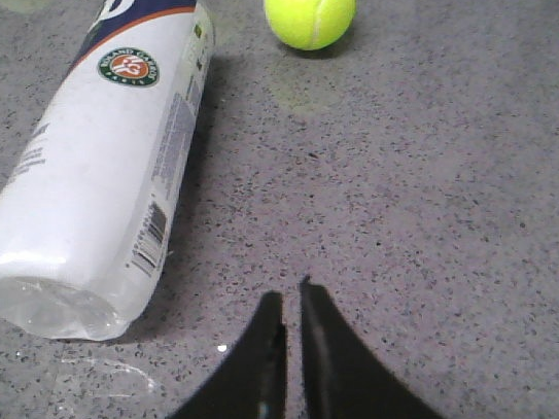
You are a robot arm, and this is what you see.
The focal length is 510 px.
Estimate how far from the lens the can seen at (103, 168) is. about 21.5 centimeters
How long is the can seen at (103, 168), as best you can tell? about 20.9 centimeters
